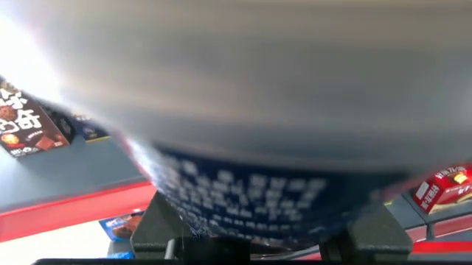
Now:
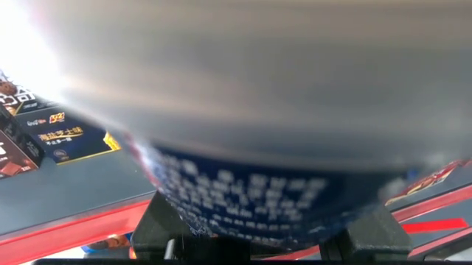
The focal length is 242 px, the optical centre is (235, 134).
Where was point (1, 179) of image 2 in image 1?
[37, 153]
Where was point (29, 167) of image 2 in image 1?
[61, 143]
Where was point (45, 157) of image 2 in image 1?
[76, 135]
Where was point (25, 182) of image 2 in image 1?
[56, 156]
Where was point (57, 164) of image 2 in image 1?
[86, 141]
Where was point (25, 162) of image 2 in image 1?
[58, 137]
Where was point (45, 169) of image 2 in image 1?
[75, 146]
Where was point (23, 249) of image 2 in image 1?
[48, 217]
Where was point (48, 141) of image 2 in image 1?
[78, 117]
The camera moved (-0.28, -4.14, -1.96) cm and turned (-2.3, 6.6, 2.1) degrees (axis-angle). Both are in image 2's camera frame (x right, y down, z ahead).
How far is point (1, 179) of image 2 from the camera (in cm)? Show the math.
Same point in image 1: (37, 153)
Lens distortion: small
Corrected for the turn = (37, 153) rotated by (2.3, -6.6, -2.1) degrees = (-13, 153)
Disparity in y = 153 - 179 = -26 px
Pixels from centre = 153 - 134 = 19 px
Depth = (focal length · move down - pixels from centre · move ahead) / disparity = (242 · (-4.14) - 19 · (-1.96)) / (-26) = (-1001.88 - (-37.24)) / (-26) = -964.64 / (-26) = 37.1 cm
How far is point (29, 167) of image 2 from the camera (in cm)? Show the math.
Same point in image 1: (61, 143)
Lens distortion: small
Corrected for the turn = (61, 143) rotated by (2.3, -6.6, -2.1) degrees = (15, 141)
Disparity in y = 141 - 167 = -26 px
Pixels from centre = 141 - 134 = 7 px
Depth = (focal length · move down - pixels from centre · move ahead) / disparity = (242 · (-4.14) - 7 · (-1.96)) / (-26) = (-1001.88 - (-13.72)) / (-26) = -988.16 / (-26) = 38.0 cm
